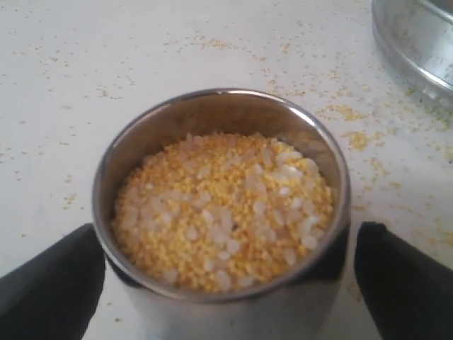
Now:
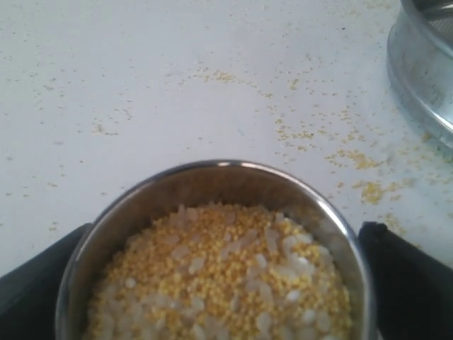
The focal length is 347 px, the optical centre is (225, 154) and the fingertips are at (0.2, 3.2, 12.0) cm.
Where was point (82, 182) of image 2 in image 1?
[91, 140]
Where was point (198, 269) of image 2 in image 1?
[205, 175]
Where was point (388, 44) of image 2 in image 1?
[372, 6]
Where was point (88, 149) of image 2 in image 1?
[95, 112]
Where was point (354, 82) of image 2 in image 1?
[343, 45]
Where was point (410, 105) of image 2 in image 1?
[394, 61]
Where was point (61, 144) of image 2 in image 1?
[69, 109]
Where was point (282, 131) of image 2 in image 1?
[275, 90]
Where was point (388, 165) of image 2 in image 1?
[374, 117]
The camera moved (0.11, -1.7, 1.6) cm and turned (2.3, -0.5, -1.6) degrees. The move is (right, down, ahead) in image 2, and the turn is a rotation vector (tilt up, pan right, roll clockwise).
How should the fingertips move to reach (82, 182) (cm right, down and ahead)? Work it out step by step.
In image 1: (91, 140)
Lens distortion: small
Corrected for the turn = (91, 140) rotated by (-2.3, 0.5, 1.6) degrees = (95, 150)
Parallax in y = 150 − 182 = -32 px
Pixels from centre = 150 − 154 = -4 px
Depth = (focal length × move down − pixels from centre × move ahead) ÷ parallax = (347 × (-1.7) − (-4) × 1.6) ÷ (-32) = (-589.9 − (-6.4)) ÷ (-32) = -583.5 ÷ (-32) = 18.2 cm
Right of the camera = (x − centre x) × depth ÷ focal length = (82 − 225) × 18.2 ÷ 347 = -7.5 cm
Down from the camera = (y − centre y) × depth ÷ focal length = (182 − 154) × 18.2 ÷ 347 = 1.5 cm
Offset = (right, down, depth) − fingertips = (-7.5, 1.5, 18.2) − (0.2, 3.2, 12.0) = (-7.7, -1.7, 6.2) cm
Would closing now pinch that exact spot? no
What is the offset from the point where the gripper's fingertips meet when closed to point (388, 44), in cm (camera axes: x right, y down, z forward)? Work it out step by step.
In image 1: (372, 6)
Lens distortion: small
Corrected for the turn = (372, 6) rotated by (-2.3, 0.5, 1.6) degrees = (377, 26)
Parallax in y = 26 − 44 = -18 px
Pixels from centre = 26 − 154 = -128 px
Depth = (focal length × move down − pixels from centre × move ahead) ÷ parallax = (347 × (-1.7) − (-128) × 1.6) ÷ (-18) = (-589.9 − (-204.8)) ÷ (-18) = -385.1 ÷ (-18) = 21.4 cm
Right of the camera ≈ 9.9 cm
Down from the camera ≈ -6.7 cm
Offset = (right, down, depth) − fingertips = (9.9, -6.7, 21.4) − (0.2, 3.2, 12.0) = (9.7, -9.9, 9.4) cm
Would closing now pinch that exact spot? no
